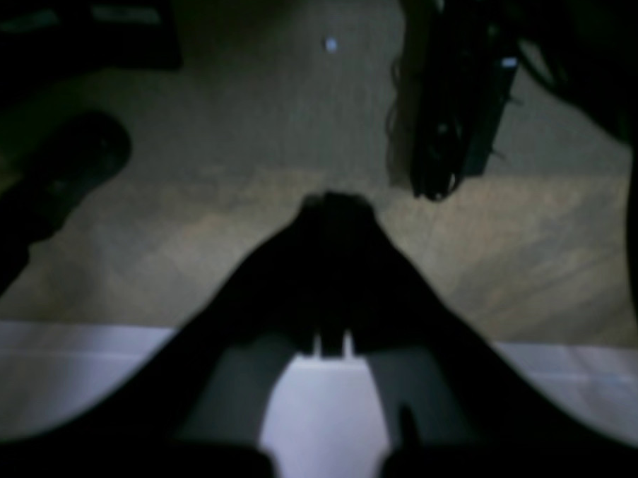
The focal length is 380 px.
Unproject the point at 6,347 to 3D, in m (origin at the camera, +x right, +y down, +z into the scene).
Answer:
(-0.841, 0.291, 1.035)

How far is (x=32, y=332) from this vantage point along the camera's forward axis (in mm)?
1062

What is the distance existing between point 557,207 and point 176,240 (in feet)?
2.654

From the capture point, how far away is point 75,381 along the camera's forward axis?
989 millimetres

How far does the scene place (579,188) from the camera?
2.382 feet

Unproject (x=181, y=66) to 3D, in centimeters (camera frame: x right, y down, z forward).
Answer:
(-21.5, -27.2, 60.9)

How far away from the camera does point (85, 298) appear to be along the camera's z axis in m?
1.044

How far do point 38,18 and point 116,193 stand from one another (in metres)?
0.327

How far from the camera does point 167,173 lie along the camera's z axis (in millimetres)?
751

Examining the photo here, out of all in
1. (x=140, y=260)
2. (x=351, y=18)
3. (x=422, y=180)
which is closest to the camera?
(x=351, y=18)

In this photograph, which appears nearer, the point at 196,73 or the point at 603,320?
the point at 196,73

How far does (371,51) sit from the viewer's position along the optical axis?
1.887ft

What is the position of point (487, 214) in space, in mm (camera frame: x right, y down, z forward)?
(346, -49, 780)

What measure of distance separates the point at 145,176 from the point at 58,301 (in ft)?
1.851

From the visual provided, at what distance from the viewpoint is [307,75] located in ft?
1.996

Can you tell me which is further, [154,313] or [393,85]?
[154,313]

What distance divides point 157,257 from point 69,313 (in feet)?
1.360

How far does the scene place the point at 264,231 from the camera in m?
0.840

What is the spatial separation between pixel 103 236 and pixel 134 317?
0.317m

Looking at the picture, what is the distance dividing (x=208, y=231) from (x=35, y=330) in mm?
641

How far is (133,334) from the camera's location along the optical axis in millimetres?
1071

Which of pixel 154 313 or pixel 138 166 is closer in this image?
pixel 138 166

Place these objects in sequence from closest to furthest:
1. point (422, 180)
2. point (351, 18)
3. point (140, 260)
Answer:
point (351, 18), point (422, 180), point (140, 260)
